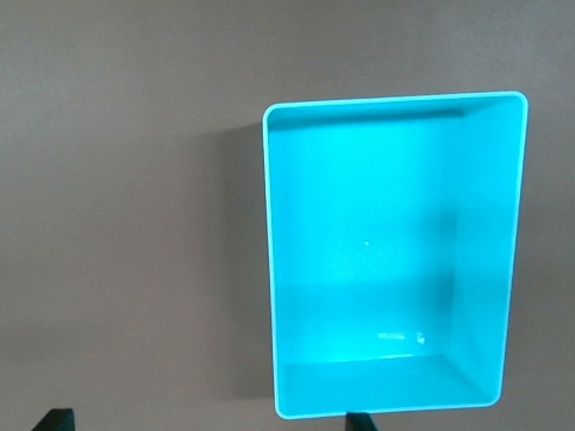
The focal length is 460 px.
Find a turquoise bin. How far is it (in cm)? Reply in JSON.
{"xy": [391, 253], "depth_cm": 49.6}
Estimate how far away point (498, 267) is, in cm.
42.1
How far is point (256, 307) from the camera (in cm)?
50.3
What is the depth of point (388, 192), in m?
0.48
